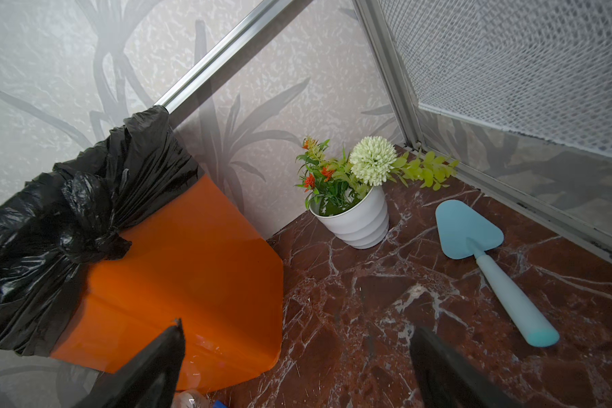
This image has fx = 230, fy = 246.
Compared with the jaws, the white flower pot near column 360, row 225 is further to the right in the image.
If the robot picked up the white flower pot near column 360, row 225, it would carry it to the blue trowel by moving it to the right in the frame.
